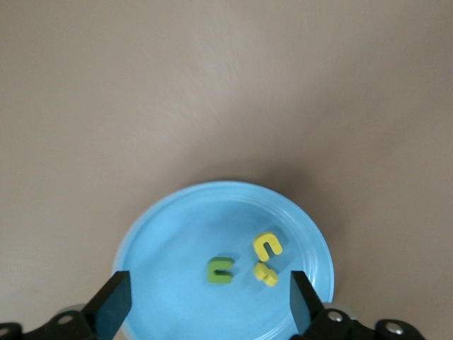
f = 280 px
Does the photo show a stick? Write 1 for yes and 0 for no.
0
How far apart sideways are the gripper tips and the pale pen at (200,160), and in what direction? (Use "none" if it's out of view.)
none
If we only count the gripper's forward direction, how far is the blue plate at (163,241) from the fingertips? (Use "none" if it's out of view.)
92 mm.
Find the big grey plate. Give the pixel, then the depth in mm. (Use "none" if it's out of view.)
none
